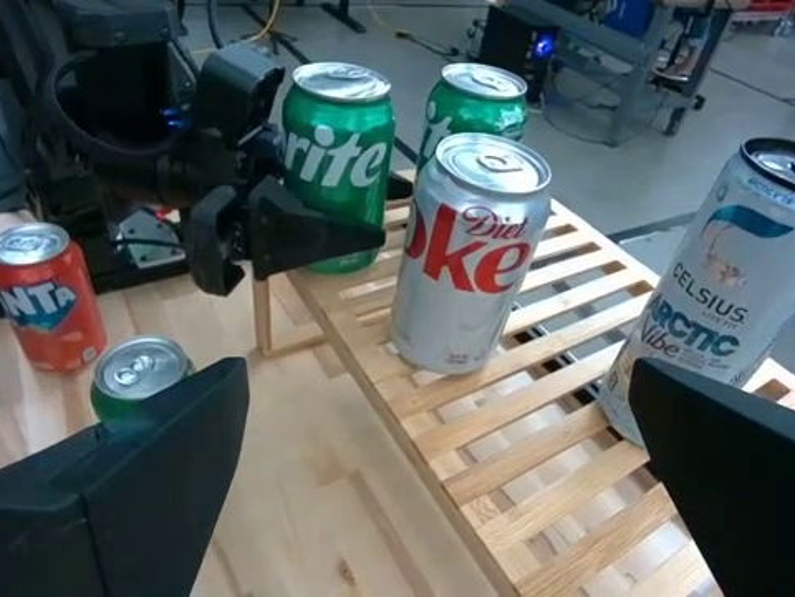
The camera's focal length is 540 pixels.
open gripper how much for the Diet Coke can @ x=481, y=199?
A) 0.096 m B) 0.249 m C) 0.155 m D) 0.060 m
D

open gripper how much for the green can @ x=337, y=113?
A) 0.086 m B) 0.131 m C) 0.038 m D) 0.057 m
D

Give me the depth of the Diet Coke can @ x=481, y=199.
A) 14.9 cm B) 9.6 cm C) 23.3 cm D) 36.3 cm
C

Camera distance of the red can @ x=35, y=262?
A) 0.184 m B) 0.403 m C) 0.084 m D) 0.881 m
B

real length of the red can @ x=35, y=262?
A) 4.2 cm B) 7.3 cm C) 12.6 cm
C

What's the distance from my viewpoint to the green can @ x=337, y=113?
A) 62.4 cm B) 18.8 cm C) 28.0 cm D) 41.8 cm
C

